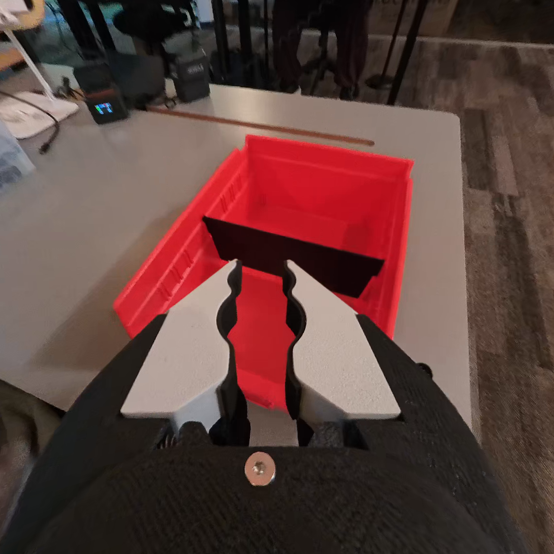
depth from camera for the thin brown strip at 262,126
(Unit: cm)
about 57.6 cm

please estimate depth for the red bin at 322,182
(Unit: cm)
about 36.8 cm

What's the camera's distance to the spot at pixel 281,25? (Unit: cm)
about 175.9 cm

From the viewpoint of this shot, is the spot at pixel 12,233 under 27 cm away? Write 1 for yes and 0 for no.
0

